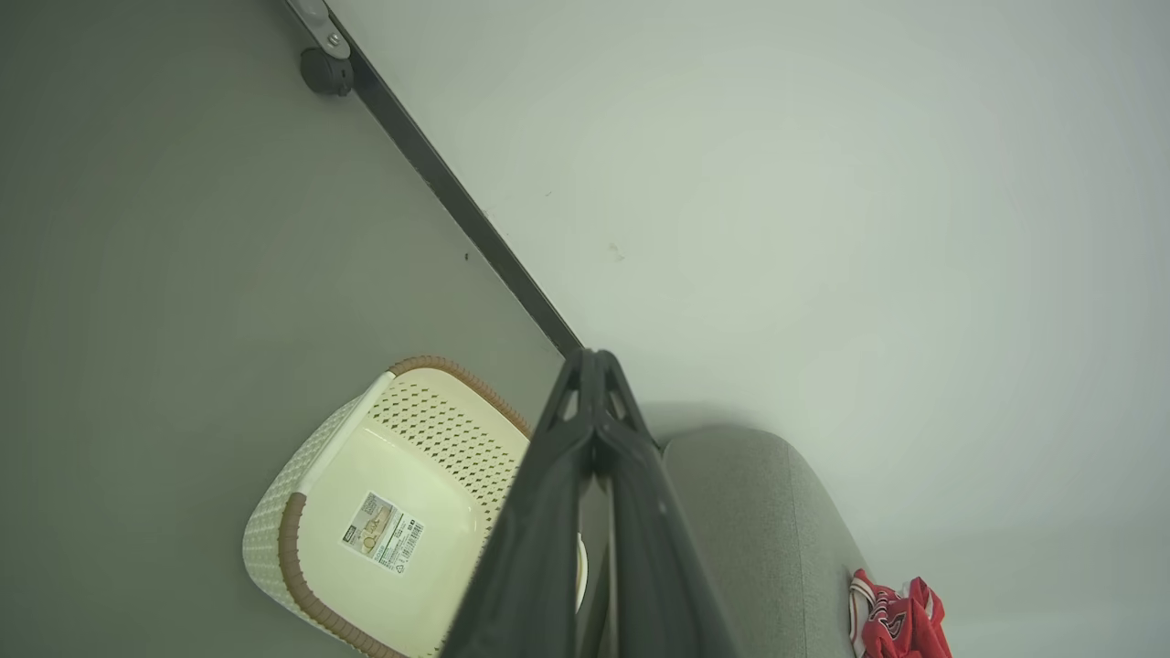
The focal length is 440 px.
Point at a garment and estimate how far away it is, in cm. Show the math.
Location: (896, 618)
Endpoints: (850, 613), (943, 613)
Size in the image = 943 - 850 = 93 px
Physical size: about 11.9 cm
Depth = focal length * physical size / size in the image = 440 * 11.9 / 93 = 56.3 cm
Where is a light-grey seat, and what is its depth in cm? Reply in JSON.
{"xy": [773, 540], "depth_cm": 60.0}
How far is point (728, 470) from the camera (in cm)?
72.1
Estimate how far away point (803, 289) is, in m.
0.636
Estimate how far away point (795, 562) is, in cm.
57.5
